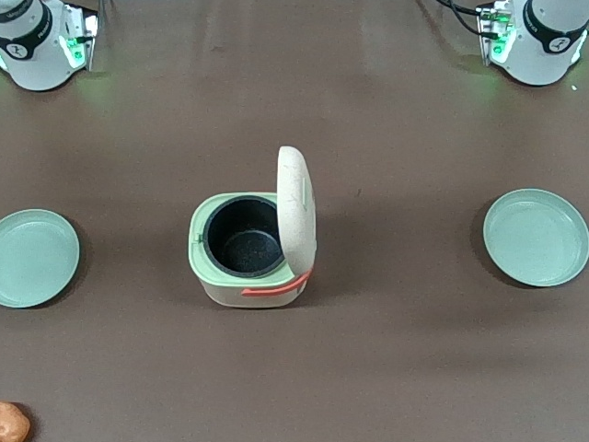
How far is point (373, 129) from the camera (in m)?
1.25
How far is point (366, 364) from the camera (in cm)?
107.7
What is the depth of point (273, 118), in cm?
125.0
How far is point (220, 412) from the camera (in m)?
1.05
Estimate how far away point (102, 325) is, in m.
1.11
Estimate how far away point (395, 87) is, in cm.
128.5
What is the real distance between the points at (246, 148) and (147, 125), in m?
0.21
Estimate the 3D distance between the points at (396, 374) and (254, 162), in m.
0.50
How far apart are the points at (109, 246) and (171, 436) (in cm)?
38.2
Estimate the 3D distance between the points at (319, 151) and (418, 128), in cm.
20.9
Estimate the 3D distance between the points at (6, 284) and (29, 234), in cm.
10.7
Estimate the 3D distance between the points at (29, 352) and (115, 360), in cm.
15.9
